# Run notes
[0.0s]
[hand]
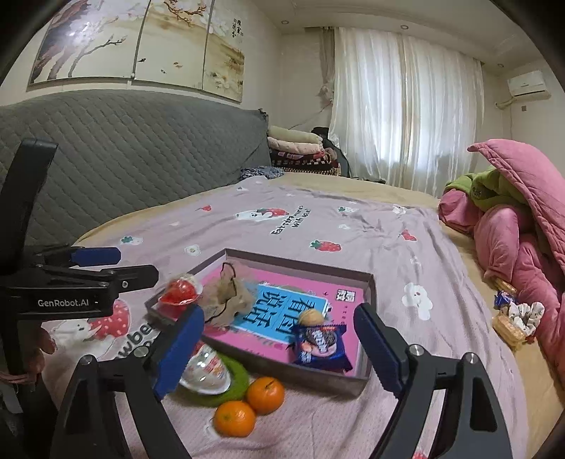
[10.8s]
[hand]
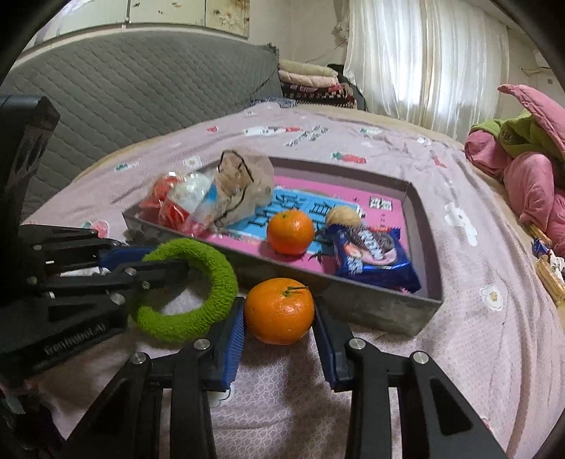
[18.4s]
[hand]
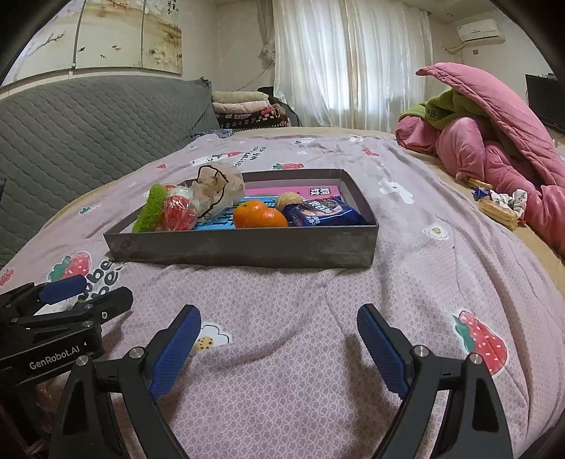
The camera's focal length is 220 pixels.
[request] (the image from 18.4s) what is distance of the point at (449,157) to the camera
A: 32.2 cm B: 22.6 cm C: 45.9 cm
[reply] C
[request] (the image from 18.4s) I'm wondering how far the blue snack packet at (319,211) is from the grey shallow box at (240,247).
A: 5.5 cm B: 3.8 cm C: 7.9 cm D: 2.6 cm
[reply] C
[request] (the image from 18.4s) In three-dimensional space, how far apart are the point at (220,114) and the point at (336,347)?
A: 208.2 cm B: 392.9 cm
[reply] A
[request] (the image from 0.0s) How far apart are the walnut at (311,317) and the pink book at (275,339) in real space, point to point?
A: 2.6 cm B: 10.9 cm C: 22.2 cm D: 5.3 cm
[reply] D
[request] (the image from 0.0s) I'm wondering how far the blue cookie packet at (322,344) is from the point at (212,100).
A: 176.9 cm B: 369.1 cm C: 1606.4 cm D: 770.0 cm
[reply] A
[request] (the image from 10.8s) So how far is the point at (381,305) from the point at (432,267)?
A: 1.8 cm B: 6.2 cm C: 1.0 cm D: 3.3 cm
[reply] B
